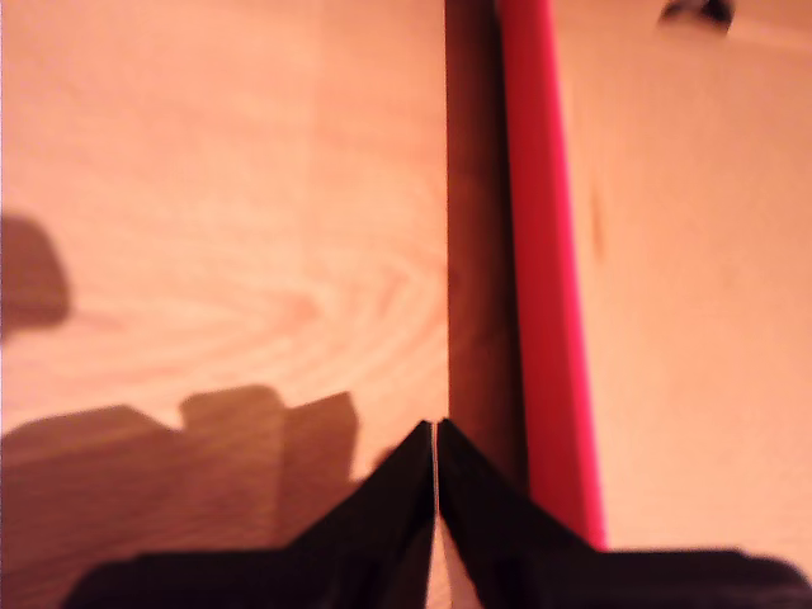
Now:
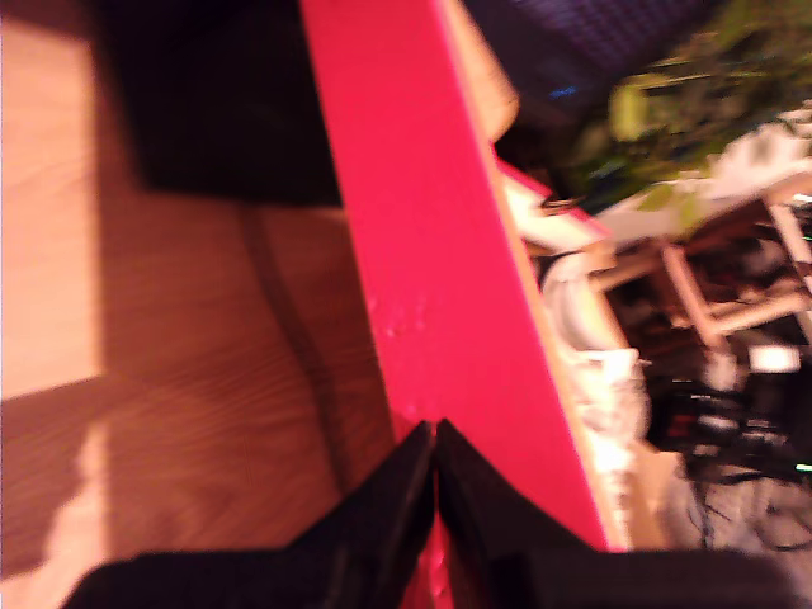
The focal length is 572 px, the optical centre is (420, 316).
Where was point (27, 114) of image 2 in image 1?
out of view
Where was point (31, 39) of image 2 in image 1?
out of view
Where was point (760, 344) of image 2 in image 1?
out of view
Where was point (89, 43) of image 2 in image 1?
out of view
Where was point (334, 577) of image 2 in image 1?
on the gripper
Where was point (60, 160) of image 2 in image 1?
out of view
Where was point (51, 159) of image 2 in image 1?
out of view
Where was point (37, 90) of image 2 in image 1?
out of view
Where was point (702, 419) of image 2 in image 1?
out of view
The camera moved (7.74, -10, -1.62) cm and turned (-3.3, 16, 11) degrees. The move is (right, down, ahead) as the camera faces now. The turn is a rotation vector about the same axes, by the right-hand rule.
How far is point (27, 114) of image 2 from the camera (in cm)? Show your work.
Match in image 1: out of view, so can't triangulate
Estimated depth ~ 27.2 cm
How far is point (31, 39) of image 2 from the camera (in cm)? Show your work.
Match in image 1: out of view, so can't triangulate
Estimated depth ~ 28.5 cm
